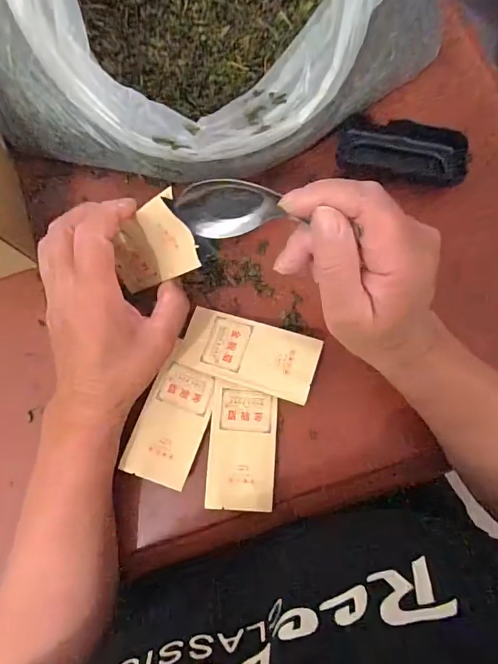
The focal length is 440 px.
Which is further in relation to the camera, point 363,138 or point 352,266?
point 363,138

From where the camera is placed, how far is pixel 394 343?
0.256 meters

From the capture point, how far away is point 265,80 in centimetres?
33.8

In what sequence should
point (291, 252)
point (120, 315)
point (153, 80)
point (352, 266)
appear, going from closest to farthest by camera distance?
point (352, 266), point (291, 252), point (120, 315), point (153, 80)

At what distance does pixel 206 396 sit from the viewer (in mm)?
353

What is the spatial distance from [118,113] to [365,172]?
0.223m

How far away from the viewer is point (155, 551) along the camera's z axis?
349mm

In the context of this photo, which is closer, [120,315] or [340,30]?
[120,315]

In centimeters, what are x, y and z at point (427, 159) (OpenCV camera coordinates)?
(15.8, -15.2, 38.7)

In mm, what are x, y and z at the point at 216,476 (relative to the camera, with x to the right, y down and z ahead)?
(-24, 110, 333)

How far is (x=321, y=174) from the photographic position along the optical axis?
0.397m

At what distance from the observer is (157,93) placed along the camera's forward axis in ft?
1.128

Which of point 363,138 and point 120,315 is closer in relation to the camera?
point 120,315

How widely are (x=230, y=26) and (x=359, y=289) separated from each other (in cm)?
27.4

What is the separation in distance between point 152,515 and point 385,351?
226mm

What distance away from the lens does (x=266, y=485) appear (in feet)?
1.102

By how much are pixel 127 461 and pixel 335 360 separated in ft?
0.591

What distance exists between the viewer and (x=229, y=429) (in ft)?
1.129

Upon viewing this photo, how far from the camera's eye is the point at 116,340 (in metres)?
0.283

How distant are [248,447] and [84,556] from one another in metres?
0.136

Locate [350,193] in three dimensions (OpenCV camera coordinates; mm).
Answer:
(49, -66, 209)

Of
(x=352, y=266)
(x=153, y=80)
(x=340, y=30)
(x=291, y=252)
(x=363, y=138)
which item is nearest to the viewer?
(x=352, y=266)

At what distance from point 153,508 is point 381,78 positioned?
406mm
